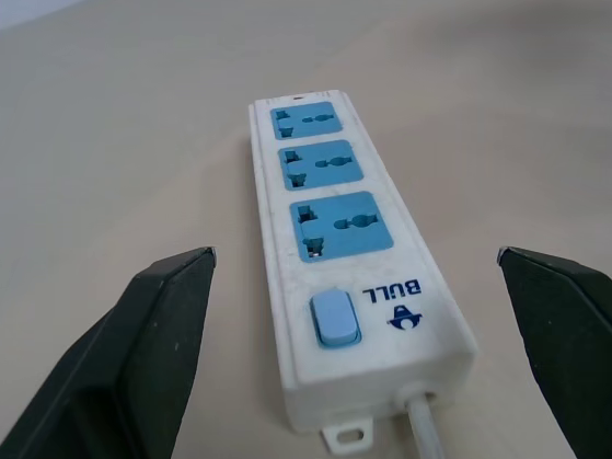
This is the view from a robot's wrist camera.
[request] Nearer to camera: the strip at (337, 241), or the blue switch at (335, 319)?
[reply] the blue switch
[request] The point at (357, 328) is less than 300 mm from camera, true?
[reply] yes
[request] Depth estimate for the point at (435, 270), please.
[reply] roughly 133 mm
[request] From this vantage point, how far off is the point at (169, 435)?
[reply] roughly 72 mm
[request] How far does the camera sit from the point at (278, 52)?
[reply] roughly 386 mm
